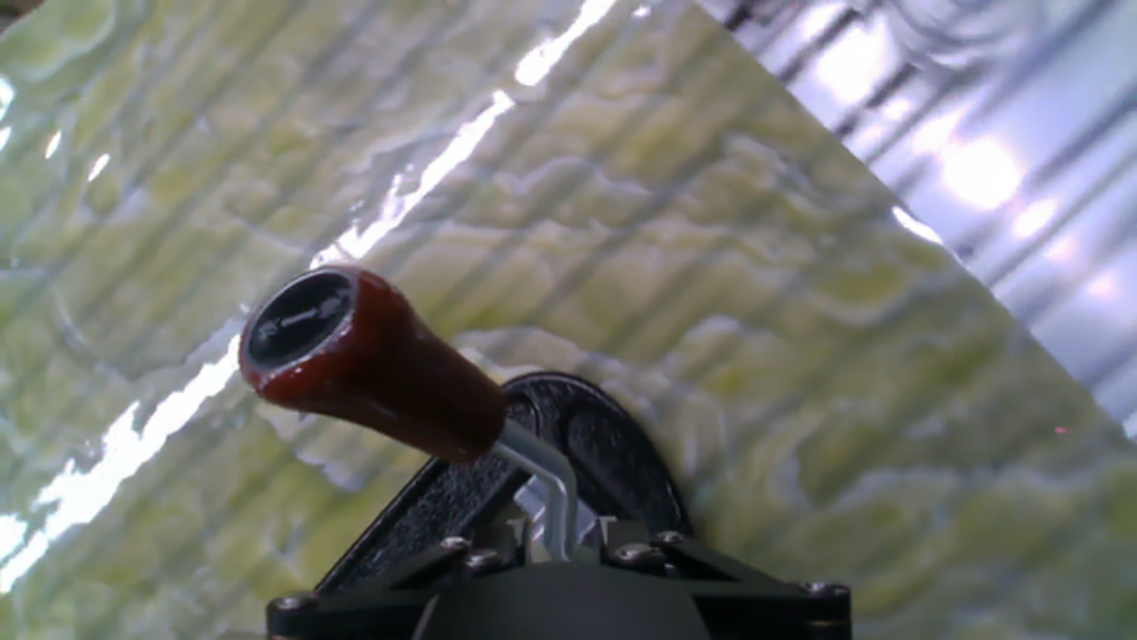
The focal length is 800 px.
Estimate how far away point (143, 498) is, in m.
0.49
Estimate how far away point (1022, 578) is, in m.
0.36
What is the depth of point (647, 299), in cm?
41.5
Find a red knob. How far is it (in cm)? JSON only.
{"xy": [345, 358], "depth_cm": 20.4}
